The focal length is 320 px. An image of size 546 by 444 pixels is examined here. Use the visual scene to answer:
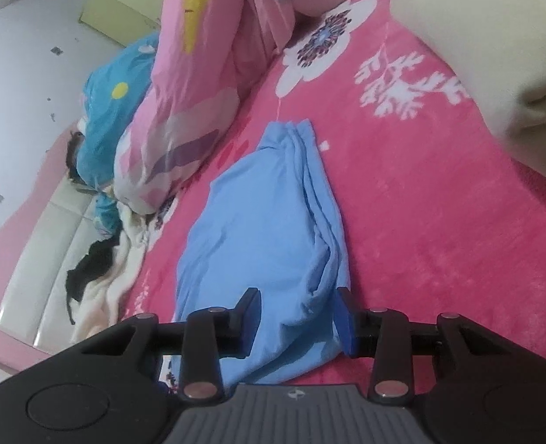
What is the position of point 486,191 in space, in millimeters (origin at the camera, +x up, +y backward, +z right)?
(15, -142, 108)

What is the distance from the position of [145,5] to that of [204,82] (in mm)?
1925

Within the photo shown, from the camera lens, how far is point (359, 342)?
0.087 metres

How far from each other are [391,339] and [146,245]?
0.837m

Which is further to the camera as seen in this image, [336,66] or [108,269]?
[108,269]

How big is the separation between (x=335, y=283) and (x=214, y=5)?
0.588m

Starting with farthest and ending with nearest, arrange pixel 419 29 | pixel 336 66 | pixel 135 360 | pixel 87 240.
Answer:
pixel 87 240, pixel 336 66, pixel 419 29, pixel 135 360

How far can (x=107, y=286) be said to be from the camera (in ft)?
2.389

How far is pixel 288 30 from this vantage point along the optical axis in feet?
1.881

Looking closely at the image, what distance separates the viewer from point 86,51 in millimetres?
1849

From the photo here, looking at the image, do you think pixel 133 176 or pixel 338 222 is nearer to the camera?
pixel 338 222

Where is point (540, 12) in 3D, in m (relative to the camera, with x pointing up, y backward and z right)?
(0.071, -0.065, 0.088)

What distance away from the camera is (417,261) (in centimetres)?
16.2

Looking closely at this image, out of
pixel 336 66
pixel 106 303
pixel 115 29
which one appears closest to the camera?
pixel 336 66

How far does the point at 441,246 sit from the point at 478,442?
0.131m

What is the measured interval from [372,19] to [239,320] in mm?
436

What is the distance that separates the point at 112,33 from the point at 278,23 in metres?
2.164

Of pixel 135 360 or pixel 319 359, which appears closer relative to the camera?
pixel 135 360

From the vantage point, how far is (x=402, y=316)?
3.43 inches

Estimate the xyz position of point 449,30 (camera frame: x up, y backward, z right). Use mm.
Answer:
(97, -127, 87)

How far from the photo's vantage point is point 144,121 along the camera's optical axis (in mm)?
635

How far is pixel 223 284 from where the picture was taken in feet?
0.967

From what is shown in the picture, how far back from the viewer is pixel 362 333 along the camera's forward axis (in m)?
0.088
